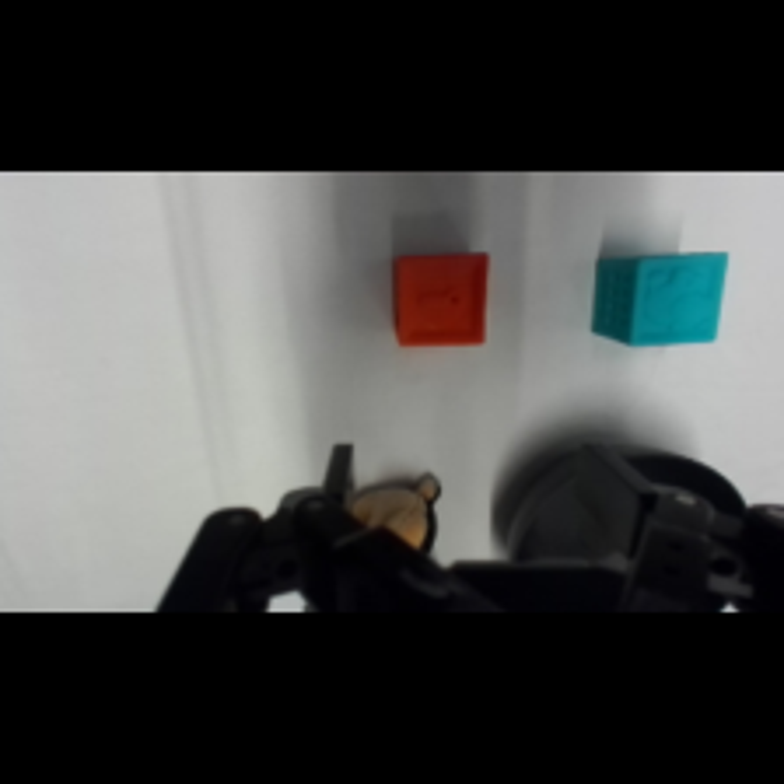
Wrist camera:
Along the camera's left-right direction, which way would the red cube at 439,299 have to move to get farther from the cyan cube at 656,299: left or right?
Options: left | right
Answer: left
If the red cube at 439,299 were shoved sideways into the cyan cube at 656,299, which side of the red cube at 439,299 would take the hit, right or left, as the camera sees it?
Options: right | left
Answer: right
